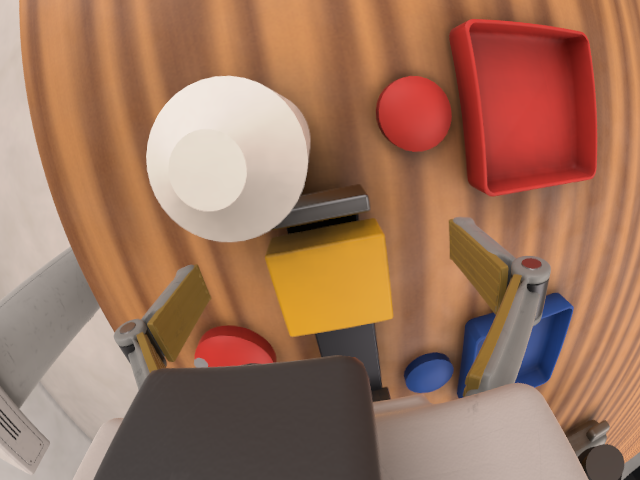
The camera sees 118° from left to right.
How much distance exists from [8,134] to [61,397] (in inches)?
70.70

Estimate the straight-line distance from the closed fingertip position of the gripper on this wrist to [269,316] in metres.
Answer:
0.095

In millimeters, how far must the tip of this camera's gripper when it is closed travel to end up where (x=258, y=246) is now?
64

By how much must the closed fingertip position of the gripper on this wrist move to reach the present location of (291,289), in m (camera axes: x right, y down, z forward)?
(-0.017, 0.014, -0.009)

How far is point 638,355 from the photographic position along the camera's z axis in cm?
31.5

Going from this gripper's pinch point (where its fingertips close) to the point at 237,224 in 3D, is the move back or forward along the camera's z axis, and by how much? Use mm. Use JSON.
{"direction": "back", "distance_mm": 59}

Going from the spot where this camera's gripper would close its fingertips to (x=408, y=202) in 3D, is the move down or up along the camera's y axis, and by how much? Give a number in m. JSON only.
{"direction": "up", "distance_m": 0.038}

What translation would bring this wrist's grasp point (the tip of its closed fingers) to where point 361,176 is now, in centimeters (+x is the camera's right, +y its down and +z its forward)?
(2.5, -5.3, 2.7)

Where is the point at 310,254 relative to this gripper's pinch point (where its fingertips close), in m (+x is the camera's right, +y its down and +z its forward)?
(-0.006, -0.005, -0.017)

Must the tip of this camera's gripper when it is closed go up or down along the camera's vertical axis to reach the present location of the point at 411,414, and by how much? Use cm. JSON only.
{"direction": "down", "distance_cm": 1.8}

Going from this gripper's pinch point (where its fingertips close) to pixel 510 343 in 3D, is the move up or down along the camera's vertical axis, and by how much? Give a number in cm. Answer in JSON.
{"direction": "down", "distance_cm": 2.0}

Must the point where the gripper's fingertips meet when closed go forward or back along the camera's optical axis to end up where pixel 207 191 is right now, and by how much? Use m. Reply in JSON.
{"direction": "back", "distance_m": 0.074}

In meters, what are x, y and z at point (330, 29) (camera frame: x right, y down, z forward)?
(0.006, -0.129, 0.161)

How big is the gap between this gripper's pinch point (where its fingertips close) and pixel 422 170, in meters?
0.093

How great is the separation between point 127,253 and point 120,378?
164.0 cm

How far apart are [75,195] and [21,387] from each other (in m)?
0.435

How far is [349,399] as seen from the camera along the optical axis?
0.029 m

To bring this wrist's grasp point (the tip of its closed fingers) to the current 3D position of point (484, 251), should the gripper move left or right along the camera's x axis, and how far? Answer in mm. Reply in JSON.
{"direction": "right", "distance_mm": 69}

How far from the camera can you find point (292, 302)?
166 millimetres

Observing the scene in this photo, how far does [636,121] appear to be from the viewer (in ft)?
0.570
